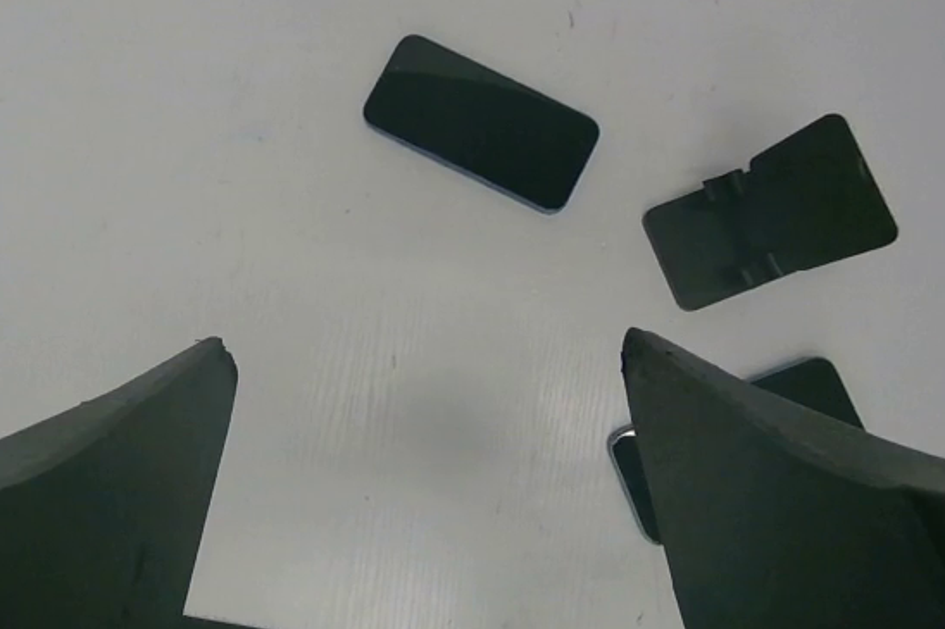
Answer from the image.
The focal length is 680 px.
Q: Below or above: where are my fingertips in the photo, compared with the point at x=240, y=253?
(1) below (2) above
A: 1
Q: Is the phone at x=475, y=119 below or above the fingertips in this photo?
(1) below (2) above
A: 2
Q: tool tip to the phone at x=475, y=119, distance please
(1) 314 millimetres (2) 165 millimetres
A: 1
